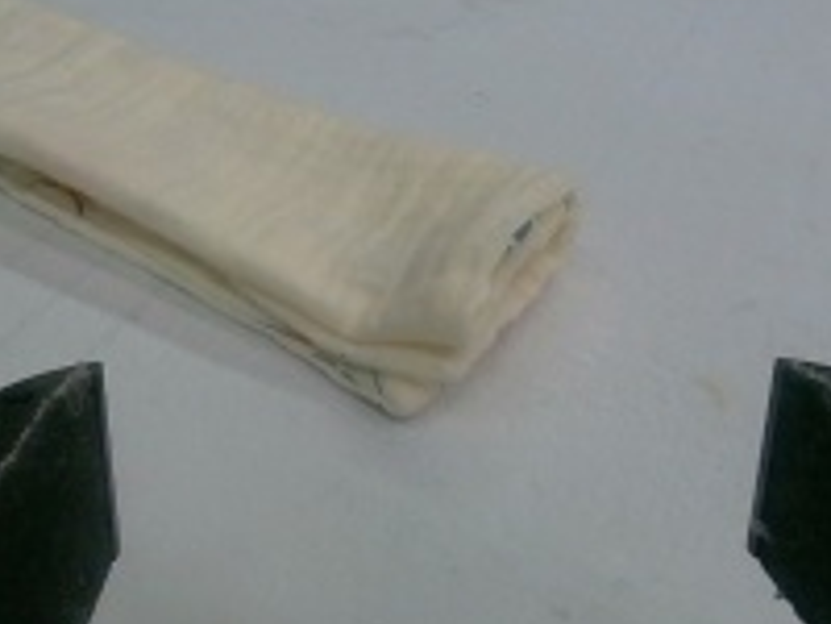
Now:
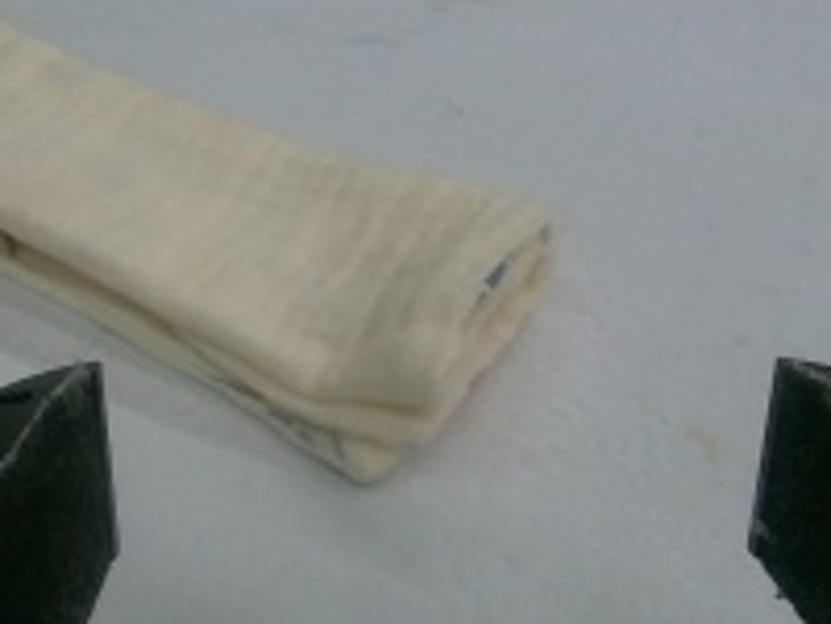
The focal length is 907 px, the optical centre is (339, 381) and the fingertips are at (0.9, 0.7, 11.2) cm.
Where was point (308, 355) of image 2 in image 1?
[350, 302]
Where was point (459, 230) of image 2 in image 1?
[490, 194]
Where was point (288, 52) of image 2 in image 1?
[329, 41]
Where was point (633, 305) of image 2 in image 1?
[648, 270]
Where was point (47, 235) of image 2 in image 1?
[115, 190]
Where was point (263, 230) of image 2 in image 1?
[311, 193]
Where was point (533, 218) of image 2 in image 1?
[559, 184]
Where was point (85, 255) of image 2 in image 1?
[148, 209]
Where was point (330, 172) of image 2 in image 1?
[372, 145]
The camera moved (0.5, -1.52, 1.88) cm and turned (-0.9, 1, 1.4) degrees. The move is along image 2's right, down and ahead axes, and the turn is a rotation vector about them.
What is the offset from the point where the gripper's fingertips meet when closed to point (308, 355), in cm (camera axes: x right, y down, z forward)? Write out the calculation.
Same point in image 1: (350, 302)
Lens distortion: small
With the camera's turn undone = (350, 302) rotated by (0.9, -1, -1.4) degrees = (332, 288)
Parallax in y = 288 − 355 = -67 px
Pixels from centre = 288 − 381 = -93 px
Depth = (focal length × move down − pixels from centre × move ahead) / parallax = (907 × (-1.52) − (-93) × 1.88) / (-67) = (-1378.64 − (-174.84)) / (-67) = -1203.8 / (-67) = 18.0 cm
Right of the camera = (x − centre x) × depth / focal length = (308 − 339) × 18.0 / 907 = -0.6 cm
Down from the camera = (y − centre y) × depth / focal length = (355 − 381) × 18.0 / 907 = -0.5 cm
Offset = (right, down, depth) − fingertips = (-0.6, -0.5, 18.0) − (0.9, 0.7, 11.2) = (-1.5, -1.2, 6.8) cm
Is that point where the fingertips would close? no
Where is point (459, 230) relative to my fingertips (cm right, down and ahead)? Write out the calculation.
Same point in image 1: (490, 194)
Lens distortion: small
With the camera's turn undone = (490, 194) rotated by (0.9, -1, -1.4) degrees = (469, 176)
Parallax in y = 176 − 230 = -54 px
Pixels from centre = 176 − 381 = -205 px
Depth = (focal length × move down − pixels from centre × move ahead) / parallax = (907 × (-1.52) − (-205) × 1.88) / (-54) = (-1378.64 − (-385.4)) / (-54) = -993.24 / (-54) = 18.4 cm
Right of the camera = (x − centre x) × depth / focal length = (459 − 339) × 18.4 / 907 = 2.4 cm
Down from the camera = (y − centre y) × depth / focal length = (230 − 381) × 18.4 / 907 = -3.1 cm
Offset = (right, down, depth) − fingertips = (2.4, -3.1, 18.4) − (0.9, 0.7, 11.2) = (1.5, -3.8, 7.2) cm
Is that point where the fingertips would close? no
